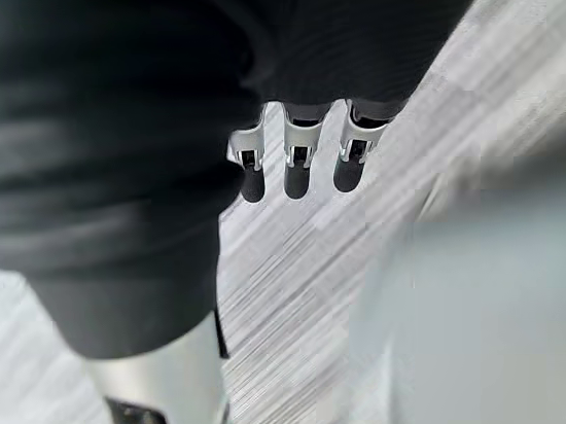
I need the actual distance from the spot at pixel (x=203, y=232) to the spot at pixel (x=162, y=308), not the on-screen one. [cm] 1.7 cm.
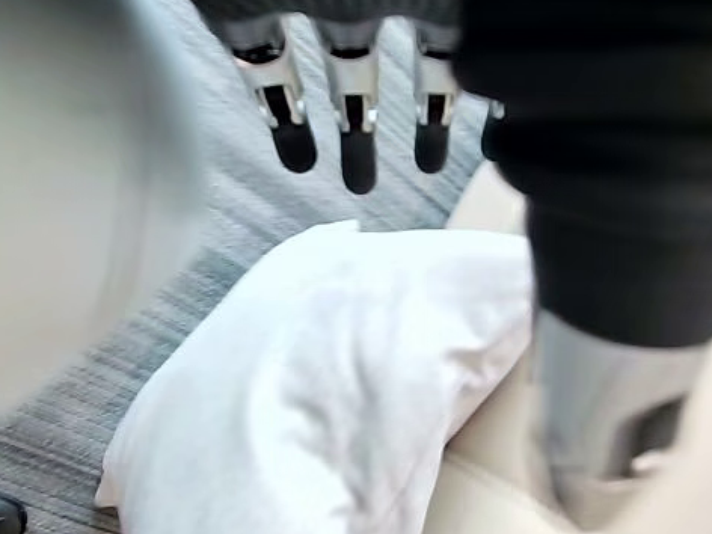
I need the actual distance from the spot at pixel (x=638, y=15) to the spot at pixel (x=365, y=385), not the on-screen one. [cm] 29.0 cm.
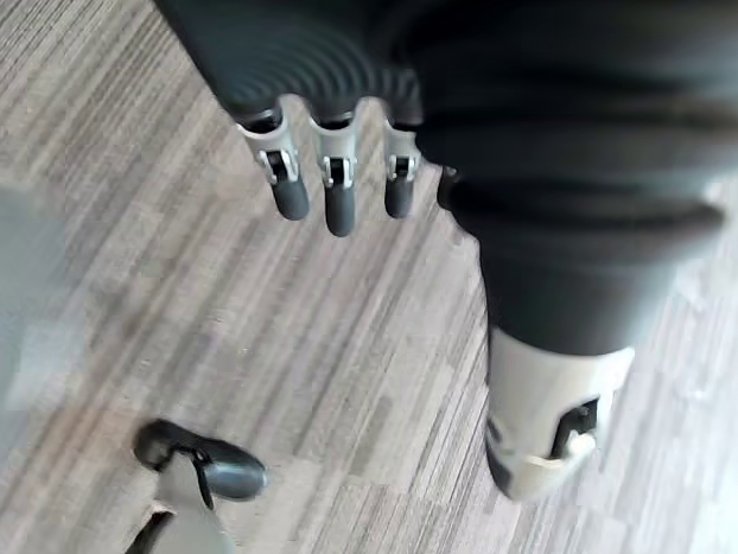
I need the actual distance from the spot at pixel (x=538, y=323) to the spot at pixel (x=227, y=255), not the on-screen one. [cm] 55.4 cm.
